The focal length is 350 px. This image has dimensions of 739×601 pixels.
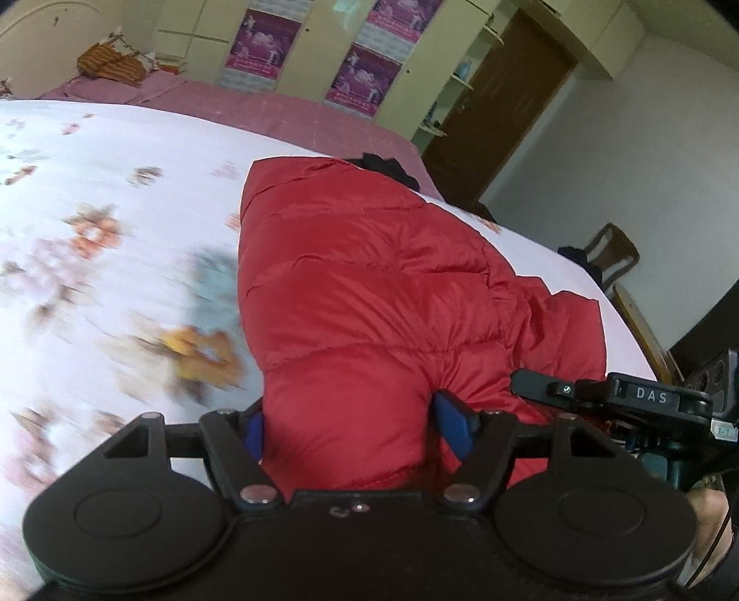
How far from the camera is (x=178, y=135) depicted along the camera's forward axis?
1.379 ft

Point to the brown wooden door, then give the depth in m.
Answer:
[499, 107], 2.511 m

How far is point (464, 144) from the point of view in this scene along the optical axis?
2.786m

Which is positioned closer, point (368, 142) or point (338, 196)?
point (338, 196)

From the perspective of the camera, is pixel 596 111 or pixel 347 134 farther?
pixel 596 111

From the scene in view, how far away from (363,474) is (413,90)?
8.306 ft

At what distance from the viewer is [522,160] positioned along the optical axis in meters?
2.880

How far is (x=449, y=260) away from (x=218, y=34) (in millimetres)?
2388

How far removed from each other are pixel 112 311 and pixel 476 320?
26.1 cm

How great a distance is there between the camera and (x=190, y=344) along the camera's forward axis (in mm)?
242

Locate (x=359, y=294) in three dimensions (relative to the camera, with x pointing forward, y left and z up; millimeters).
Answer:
(144, 1, 8)

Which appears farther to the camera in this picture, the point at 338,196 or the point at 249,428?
the point at 338,196

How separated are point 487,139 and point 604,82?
134.7 centimetres

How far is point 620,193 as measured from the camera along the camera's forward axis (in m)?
1.866

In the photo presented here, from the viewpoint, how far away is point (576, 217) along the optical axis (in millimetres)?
2250

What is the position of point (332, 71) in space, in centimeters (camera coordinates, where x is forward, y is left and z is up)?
(185.3, 19.3, 159.8)

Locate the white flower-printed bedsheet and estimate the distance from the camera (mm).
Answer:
(115, 258), 251 mm

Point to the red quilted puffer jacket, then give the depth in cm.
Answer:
(369, 296), 14.5 cm

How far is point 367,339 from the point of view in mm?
138

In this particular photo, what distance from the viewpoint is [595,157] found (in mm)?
2089
